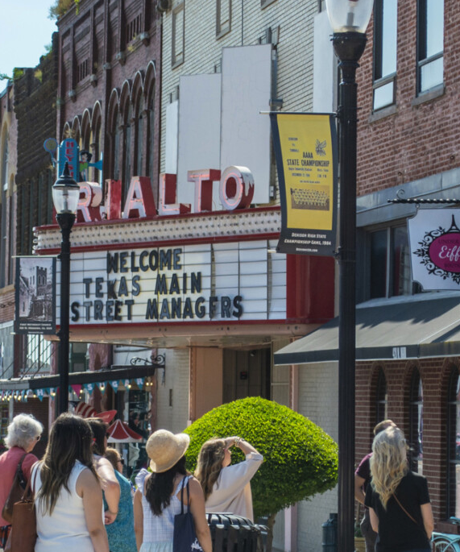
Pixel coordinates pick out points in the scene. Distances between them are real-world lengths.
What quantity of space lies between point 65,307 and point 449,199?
17.6ft

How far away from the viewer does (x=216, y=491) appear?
11387 mm

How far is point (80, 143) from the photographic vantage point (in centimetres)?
3862

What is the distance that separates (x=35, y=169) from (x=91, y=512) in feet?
117

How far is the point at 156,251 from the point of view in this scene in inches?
941

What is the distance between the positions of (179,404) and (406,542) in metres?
19.5

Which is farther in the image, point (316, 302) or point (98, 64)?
point (98, 64)

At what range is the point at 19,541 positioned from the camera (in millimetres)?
8433

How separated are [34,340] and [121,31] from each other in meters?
11.8

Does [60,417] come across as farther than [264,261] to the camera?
No

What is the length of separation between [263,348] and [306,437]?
1315 centimetres

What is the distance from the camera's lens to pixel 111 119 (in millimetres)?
35760

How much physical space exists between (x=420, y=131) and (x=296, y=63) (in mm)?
5176

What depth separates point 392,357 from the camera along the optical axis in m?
17.1

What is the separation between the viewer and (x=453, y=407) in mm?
18182

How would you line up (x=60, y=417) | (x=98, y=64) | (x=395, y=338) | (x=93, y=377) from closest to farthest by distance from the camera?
(x=60, y=417) → (x=395, y=338) → (x=93, y=377) → (x=98, y=64)

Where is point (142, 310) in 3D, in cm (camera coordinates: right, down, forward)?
(-149, 59, 2422)

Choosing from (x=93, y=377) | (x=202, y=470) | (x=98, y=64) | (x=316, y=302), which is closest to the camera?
(x=202, y=470)

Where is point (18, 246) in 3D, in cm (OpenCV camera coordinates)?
(-672, -95, 4506)

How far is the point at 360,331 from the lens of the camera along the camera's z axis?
19.2 m

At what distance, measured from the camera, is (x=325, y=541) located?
20.1 metres

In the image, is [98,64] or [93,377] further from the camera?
[98,64]

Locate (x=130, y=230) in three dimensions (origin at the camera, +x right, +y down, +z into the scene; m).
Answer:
(-1.72, -0.79, 24.47)
